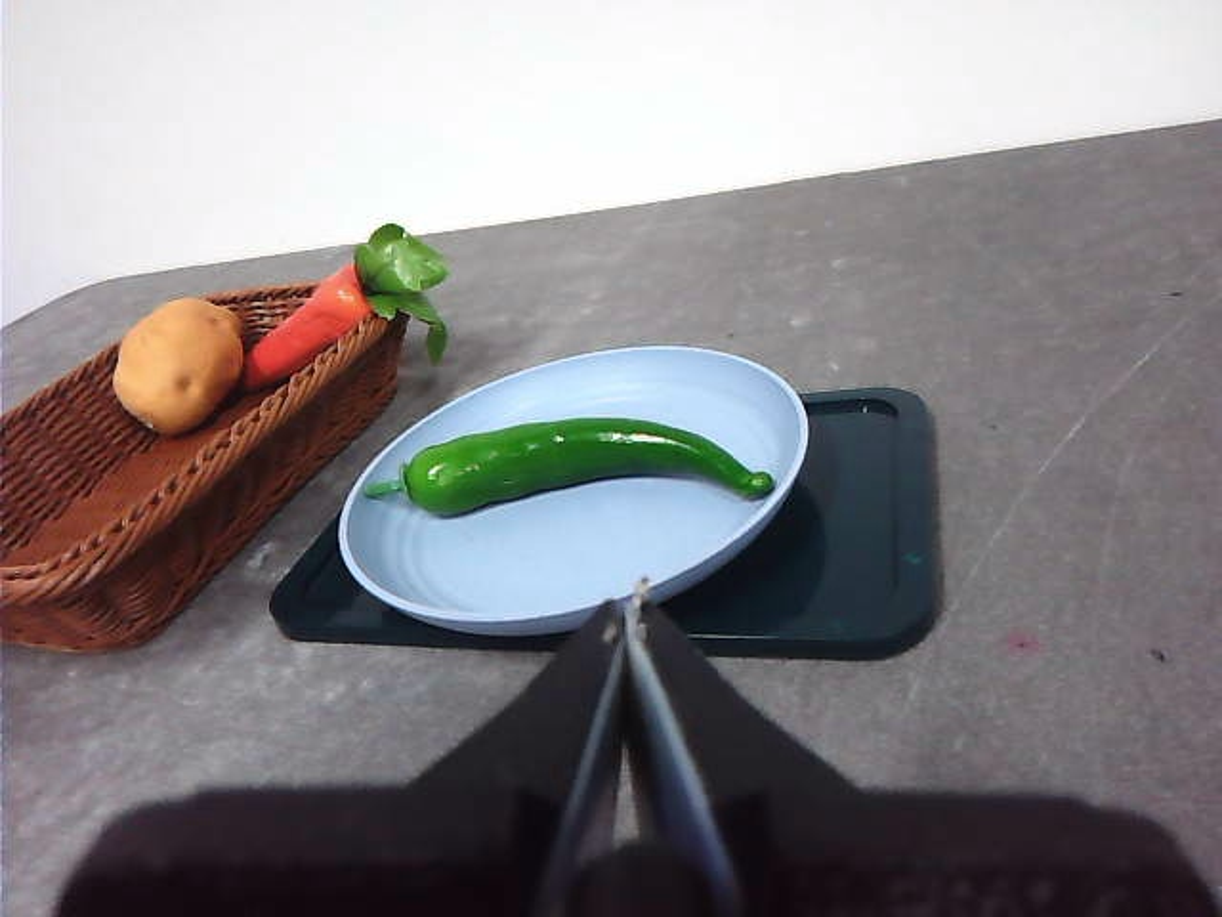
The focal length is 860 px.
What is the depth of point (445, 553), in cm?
36.7
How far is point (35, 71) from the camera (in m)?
0.81
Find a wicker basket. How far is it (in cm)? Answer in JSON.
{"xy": [125, 514], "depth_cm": 33.1}
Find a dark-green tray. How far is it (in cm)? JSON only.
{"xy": [837, 581], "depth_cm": 30.4}
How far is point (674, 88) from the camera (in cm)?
69.2
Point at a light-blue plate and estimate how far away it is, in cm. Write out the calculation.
Location: (527, 564)
Opposite edges: (347, 565), (804, 415)
Apparent size = √((804 − 347)² + (565 − 415)²) = 481 px
True size ≈ 18.8 cm
Depth = focal length × true size ÷ apparent size = 860 × 18.8 ÷ 481 = 33.6 cm
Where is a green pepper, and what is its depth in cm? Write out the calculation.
Location: (468, 472)
Opposite edges: (400, 473), (730, 454)
Apparent size = √((730 − 400)² + (473 − 454)²) = 331 px
True size ≈ 14.4 cm
Depth = focal length × true size ÷ apparent size = 860 × 14.4 ÷ 331 = 37.4 cm
